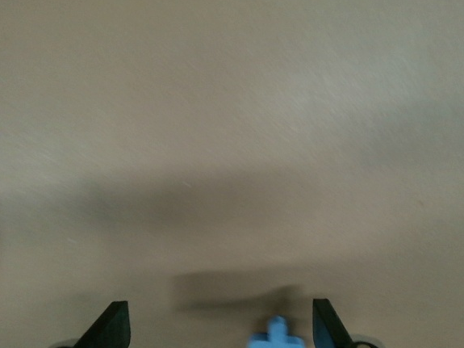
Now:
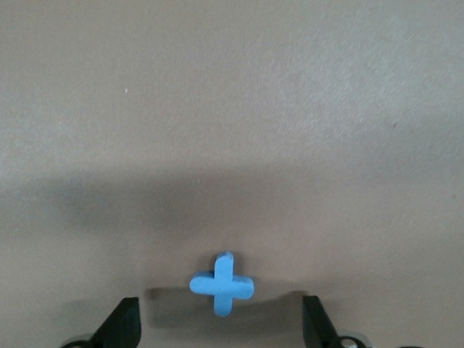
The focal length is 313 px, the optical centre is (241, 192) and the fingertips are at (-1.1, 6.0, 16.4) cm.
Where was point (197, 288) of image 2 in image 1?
out of view
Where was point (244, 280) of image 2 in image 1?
[295, 341]
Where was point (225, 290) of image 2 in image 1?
out of view
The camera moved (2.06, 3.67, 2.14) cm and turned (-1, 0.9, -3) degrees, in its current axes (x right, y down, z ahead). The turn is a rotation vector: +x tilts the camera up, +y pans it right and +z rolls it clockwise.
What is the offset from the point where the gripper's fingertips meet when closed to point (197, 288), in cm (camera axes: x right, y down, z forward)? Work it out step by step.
Match in image 1: out of view, so can't triangulate
Estimated depth ≈ 14.7 cm
Right of the camera = (x − centre x) × depth ÷ focal length = (197 − 241) × 14.7 ÷ 313 = -2.1 cm
Down from the camera = (y − centre y) × depth ÷ focal length = (288 − 192) × 14.7 ÷ 313 = 4.5 cm
Offset = (right, down, depth) − fingertips = (-2.1, 4.5, 14.7) − (-1.1, 6.0, 16.4) = (-1.0, -1.5, -1.7) cm
Between the fingers? maybe
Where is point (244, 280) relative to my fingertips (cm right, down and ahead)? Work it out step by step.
Match in image 1: (295, 341)
Lens distortion: small
Without the rotation = (295, 341) rotated by (1, -0.9, 3) degrees = (282, 336)
Parallax in y = 336 − 280 = 56 px
Pixels from centre = 336 − 192 = 144 px
Depth = (focal length × move down − pixels from centre × move ahead) ÷ parallax = (313 × 3.67 − 144 × 2.14) ÷ 56 = (1148.71 − 308.16) ÷ 56 = 840.55 ÷ 56 = 15.0 cm
Right of the camera = (x − centre x) × depth ÷ focal length = (244 − 241) × 15.0 ÷ 313 = 0.1 cm
Down from the camera = (y − centre y) × depth ÷ focal length = (280 − 192) × 15.0 ÷ 313 = 4.2 cm
Offset = (right, down, depth) − fingertips = (0.1, 4.2, 15.0) − (-1.1, 6.0, 16.4) = (1.2, -1.8, -1.4) cm
Between the fingers? no
